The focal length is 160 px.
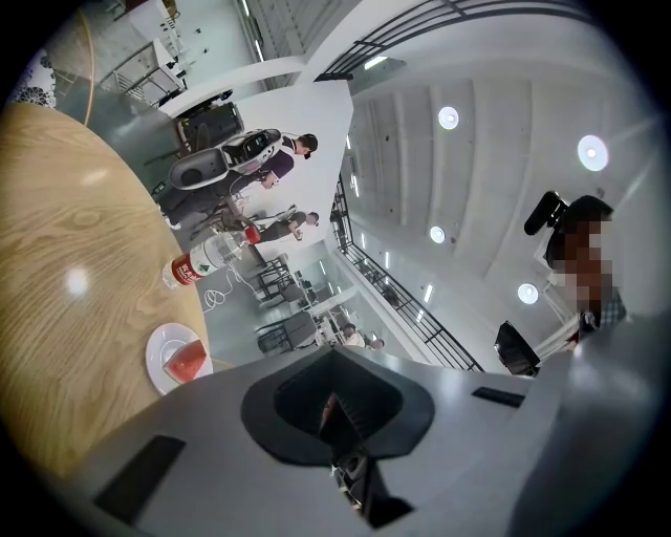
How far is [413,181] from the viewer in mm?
4359

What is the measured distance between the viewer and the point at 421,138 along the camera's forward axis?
339.2 cm

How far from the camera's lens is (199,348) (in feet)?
0.67

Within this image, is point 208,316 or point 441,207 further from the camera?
point 441,207

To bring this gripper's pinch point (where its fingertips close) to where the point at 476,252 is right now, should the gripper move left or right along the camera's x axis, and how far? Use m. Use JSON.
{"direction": "right", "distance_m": 3.875}

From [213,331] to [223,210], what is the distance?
50.93 inches

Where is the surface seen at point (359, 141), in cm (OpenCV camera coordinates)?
(93.4, -458.0, 478.0)

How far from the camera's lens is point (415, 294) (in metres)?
5.16

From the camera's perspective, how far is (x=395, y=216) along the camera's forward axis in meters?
5.63

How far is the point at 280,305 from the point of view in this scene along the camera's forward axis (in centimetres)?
336.9

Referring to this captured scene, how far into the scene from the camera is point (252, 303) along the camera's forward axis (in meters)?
2.34

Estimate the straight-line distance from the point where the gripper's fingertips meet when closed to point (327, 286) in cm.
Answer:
574.7

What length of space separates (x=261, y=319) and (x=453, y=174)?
18.297ft

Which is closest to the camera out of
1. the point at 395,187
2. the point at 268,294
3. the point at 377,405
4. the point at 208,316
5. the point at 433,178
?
the point at 377,405

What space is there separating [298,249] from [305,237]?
1.164 feet

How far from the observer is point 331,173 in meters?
3.39

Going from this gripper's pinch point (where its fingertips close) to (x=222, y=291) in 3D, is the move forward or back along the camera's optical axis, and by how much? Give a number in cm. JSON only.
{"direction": "forward", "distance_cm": 152.8}

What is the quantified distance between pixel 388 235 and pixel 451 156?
3351 millimetres

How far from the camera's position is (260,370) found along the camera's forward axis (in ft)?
0.22

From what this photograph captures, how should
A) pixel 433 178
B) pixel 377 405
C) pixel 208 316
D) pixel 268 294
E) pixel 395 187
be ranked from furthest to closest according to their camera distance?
pixel 395 187, pixel 433 178, pixel 268 294, pixel 208 316, pixel 377 405

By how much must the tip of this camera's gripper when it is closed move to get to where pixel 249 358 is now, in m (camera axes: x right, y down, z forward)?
(-0.962, 0.976, 1.418)

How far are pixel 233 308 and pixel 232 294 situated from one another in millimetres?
226

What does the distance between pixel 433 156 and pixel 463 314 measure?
4478 mm

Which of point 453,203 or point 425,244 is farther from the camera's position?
point 425,244

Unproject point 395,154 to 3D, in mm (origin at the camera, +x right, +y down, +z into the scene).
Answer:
(2027, -3669, 4294)

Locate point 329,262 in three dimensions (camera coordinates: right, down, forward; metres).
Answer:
(-0.129, -0.180, 5.765)

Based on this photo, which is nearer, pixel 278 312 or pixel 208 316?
pixel 208 316
